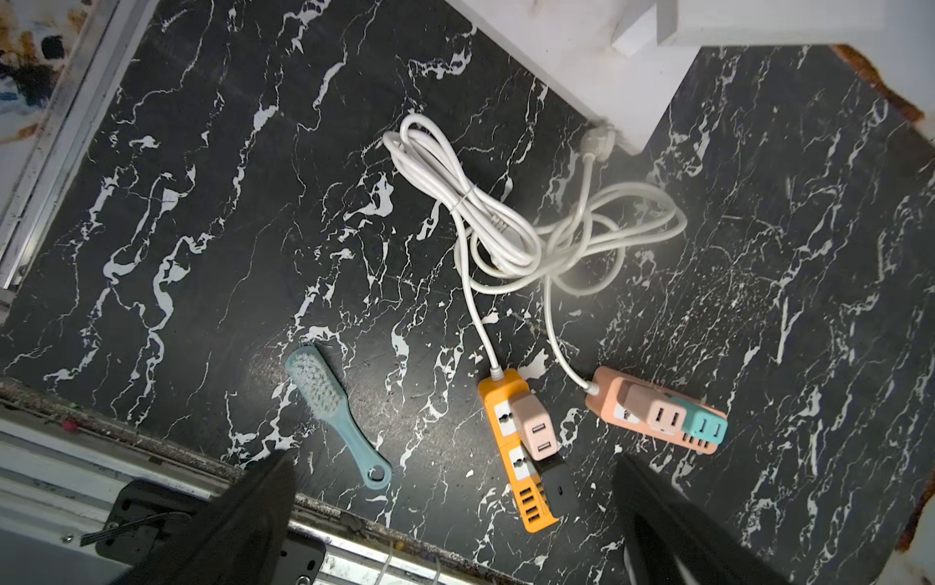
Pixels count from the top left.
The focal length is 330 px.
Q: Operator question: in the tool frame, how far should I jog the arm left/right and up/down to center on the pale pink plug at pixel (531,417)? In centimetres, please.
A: right 6.6 / down 14.1
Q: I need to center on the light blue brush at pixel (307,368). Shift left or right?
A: left
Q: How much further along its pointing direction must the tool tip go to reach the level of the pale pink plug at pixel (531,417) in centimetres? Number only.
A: 14.9
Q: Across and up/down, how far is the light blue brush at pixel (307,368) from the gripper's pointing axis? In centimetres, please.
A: left 14.6 / down 12.1
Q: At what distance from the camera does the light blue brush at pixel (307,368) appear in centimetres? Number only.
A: 31.8
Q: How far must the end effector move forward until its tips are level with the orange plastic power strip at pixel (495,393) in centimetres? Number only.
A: 18.8
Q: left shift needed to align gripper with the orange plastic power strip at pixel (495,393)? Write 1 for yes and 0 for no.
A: 0
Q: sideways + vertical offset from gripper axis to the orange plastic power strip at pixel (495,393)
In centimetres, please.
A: right 3.8 / down 15.1
